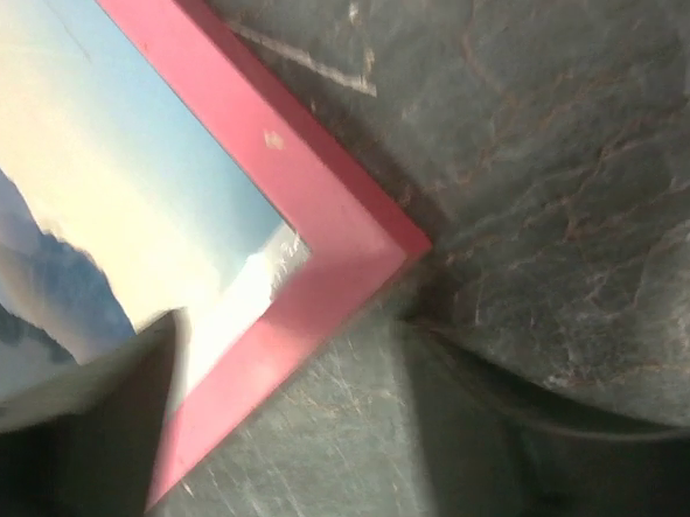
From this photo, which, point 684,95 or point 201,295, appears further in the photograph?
point 201,295

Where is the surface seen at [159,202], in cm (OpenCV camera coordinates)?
(-7.0, -2.1, 18.5)

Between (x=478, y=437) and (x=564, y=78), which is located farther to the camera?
(x=564, y=78)

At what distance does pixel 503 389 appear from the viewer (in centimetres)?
9.0

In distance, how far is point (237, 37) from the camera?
16.6cm

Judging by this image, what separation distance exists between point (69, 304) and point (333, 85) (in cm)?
15.8

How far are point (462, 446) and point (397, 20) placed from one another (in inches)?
4.38

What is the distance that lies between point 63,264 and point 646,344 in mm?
221

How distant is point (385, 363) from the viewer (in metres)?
0.16

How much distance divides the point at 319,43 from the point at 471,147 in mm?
56

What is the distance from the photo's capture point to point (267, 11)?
0.16 m

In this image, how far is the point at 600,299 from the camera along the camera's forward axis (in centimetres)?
13.1

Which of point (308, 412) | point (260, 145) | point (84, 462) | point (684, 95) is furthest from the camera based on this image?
point (308, 412)

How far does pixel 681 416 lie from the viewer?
128mm

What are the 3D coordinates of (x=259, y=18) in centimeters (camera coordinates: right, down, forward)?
(-2.8, -7.8, 16.1)

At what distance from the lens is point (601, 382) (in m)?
0.14

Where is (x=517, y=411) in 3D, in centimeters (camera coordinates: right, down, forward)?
(2.6, 2.3, 7.8)

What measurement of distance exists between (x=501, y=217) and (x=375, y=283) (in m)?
0.04

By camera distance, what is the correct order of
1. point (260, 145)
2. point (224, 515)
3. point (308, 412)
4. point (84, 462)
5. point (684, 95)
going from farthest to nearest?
point (224, 515) > point (308, 412) > point (260, 145) > point (684, 95) > point (84, 462)

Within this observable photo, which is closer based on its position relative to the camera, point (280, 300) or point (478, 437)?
point (478, 437)

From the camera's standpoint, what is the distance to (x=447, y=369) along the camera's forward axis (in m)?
0.10

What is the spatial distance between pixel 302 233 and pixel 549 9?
0.08 meters

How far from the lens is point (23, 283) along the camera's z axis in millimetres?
237
